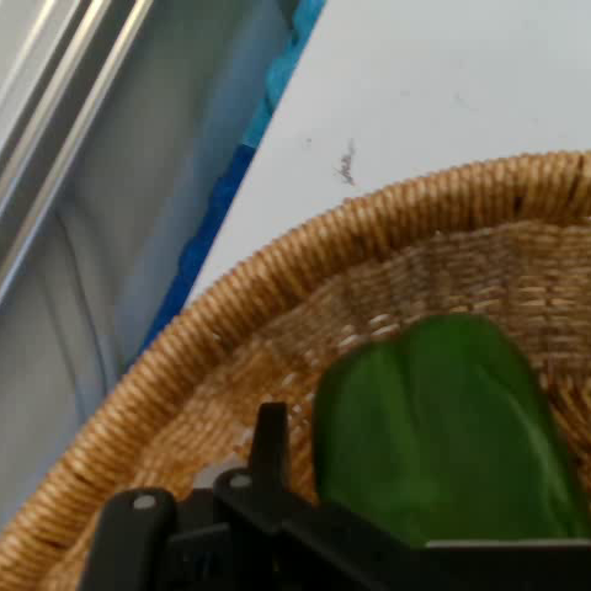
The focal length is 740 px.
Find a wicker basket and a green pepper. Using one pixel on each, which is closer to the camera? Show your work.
Wicker basket: at (578, 249), depth ≈ 20.6 cm
Green pepper: at (438, 443), depth ≈ 17.8 cm
Compare the depths: 17.8 < 20.6
Closer to the camera: green pepper
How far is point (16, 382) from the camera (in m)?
0.569
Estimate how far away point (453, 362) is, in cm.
18.4
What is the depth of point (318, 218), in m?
0.196
